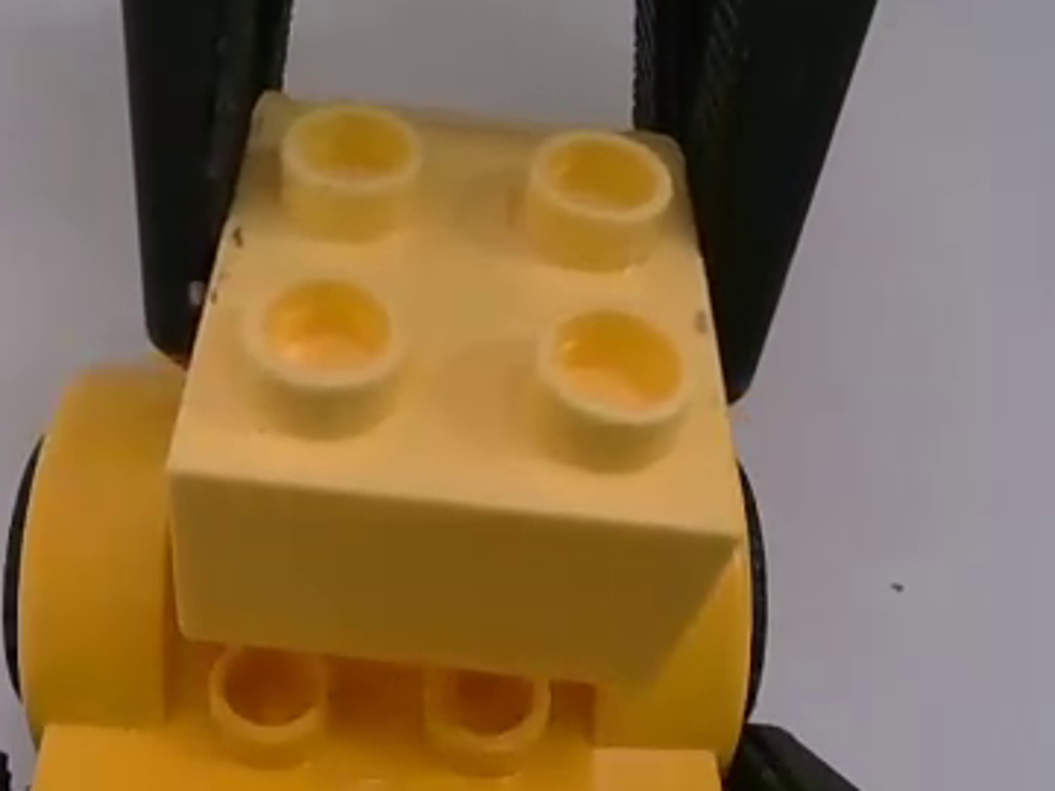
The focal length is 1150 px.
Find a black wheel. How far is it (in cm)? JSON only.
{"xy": [13, 572], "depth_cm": 9.3}
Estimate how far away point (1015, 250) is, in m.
0.163
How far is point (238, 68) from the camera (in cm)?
7.9
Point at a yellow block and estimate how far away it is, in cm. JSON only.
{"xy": [455, 440], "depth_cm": 6.8}
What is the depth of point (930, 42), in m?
0.198
